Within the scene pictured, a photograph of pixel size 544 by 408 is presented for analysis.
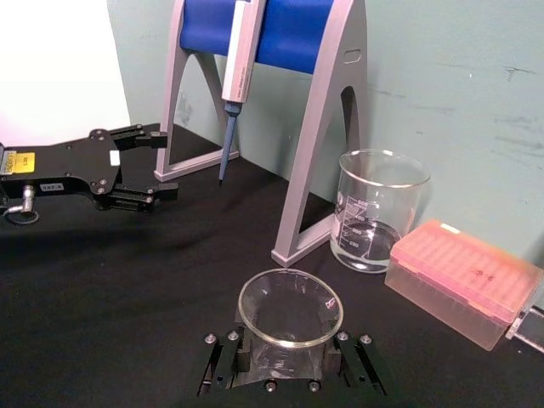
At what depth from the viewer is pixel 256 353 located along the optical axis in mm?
138

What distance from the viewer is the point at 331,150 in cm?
48.6

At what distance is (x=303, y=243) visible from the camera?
1.325 ft

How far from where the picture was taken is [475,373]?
28.1 cm

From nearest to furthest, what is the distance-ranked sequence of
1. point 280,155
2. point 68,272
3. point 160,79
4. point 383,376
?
point 383,376 < point 68,272 < point 280,155 < point 160,79

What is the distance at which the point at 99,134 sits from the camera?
0.337 meters

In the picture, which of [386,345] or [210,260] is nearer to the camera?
[386,345]

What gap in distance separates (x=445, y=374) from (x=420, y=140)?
0.788 feet

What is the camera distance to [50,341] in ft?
0.961

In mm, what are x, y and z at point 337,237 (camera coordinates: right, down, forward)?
(78, 39, 388)

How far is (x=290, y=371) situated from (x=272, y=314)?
0.107 ft

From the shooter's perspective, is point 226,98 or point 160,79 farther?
point 160,79

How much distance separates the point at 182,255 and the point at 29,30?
0.780 metres

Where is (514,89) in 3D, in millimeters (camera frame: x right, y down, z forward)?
(222, -104, 300)

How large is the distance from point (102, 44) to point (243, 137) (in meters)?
0.580

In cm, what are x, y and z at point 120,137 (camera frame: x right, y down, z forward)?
(-15.8, -7.1, 35.2)

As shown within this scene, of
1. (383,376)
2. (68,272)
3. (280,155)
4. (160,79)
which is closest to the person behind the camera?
(383,376)

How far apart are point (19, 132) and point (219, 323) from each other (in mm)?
881

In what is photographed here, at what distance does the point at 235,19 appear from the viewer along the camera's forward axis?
0.352 meters

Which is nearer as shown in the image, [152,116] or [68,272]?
[68,272]

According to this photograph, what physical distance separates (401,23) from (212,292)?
0.348m

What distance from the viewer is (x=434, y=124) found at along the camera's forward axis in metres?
0.363

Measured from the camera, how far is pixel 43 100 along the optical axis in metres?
0.874
